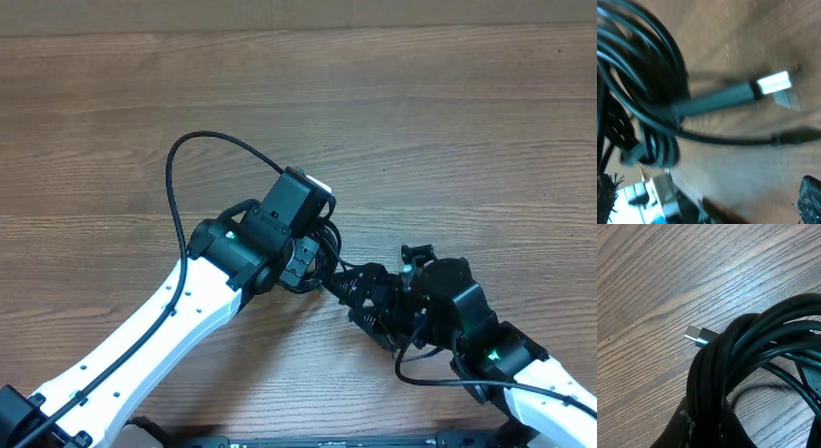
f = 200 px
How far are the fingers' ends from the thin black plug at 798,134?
12 cm

